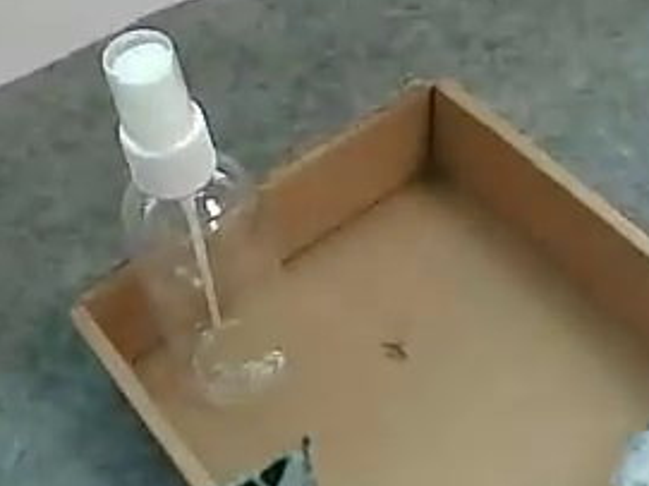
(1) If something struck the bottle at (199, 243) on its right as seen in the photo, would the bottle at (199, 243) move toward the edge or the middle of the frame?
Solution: the edge
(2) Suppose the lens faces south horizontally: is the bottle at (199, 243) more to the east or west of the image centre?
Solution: east
